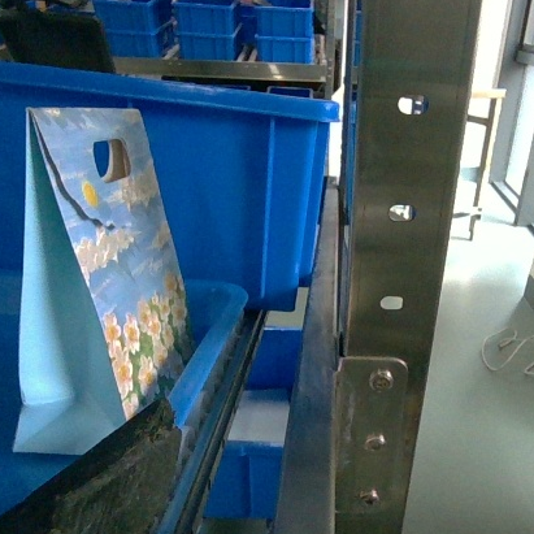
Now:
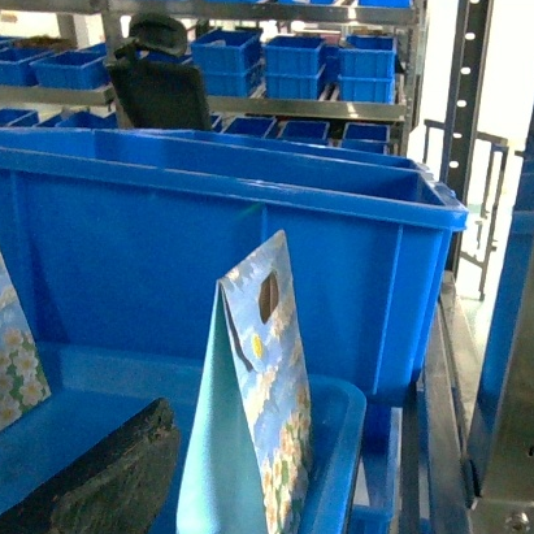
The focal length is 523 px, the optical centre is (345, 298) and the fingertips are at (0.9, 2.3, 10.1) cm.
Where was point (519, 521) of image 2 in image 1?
[383, 379]
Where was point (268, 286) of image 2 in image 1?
[111, 149]
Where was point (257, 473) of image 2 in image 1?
[98, 323]
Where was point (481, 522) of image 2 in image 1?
[348, 383]
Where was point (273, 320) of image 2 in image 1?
[120, 186]
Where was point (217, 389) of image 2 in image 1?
[46, 235]
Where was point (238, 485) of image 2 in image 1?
[88, 348]
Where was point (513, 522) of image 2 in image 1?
[378, 380]
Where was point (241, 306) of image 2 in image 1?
[63, 145]
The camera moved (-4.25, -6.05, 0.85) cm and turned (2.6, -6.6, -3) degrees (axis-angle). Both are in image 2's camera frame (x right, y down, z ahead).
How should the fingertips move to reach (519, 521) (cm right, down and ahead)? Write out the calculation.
Match in image 1: (383, 379)
Lens distortion: small
Corrected for the turn = (383, 379) rotated by (-2.6, 6.6, 3) degrees = (440, 408)
Parallax in y = 408 - 521 = -113 px
Pixels from centre = 408 - 298 = 110 px
Depth = (focal length * move down - pixels from centre * move ahead) / parallax = (523 * (-6.05) - 110 * 0.85) / (-113) = (-3164.15 - 93.5) / (-113) = -3257.65 / (-113) = 28.8 cm
Right of the camera = (x - centre x) * depth / focal length = (519 - 345) * 28.8 / 523 = 9.6 cm
Down from the camera = (y - centre y) * depth / focal length = (521 - 298) * 28.8 / 523 = 12.3 cm
Offset = (right, down, depth) - fingertips = (9.6, 12.3, 28.8) - (0.9, 2.3, 10.1) = (8.7, 10.0, 18.7) cm
Between the fingers? no
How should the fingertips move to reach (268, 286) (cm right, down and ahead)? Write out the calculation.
Match in image 1: (111, 149)
Lens distortion: small
Corrected for the turn = (111, 149) rotated by (-2.6, 6.6, 3) degrees = (189, 170)
Parallax in y = 170 - 286 = -116 px
Pixels from centre = 170 - 298 = -128 px
Depth = (focal length * move down - pixels from centre * move ahead) / parallax = (523 * (-6.05) - (-128) * 0.85) / (-116) = (-3164.15 - (-108.8)) / (-116) = -3055.35 / (-116) = 26.3 cm
Right of the camera = (x - centre x) * depth / focal length = (268 - 345) * 26.3 / 523 = -3.9 cm
Down from the camera = (y - centre y) * depth / focal length = (286 - 298) * 26.3 / 523 = -0.6 cm
Offset = (right, down, depth) - fingertips = (-3.9, -0.6, 26.3) - (0.9, 2.3, 10.1) = (-4.8, -2.9, 16.2) cm
Between the fingers? no
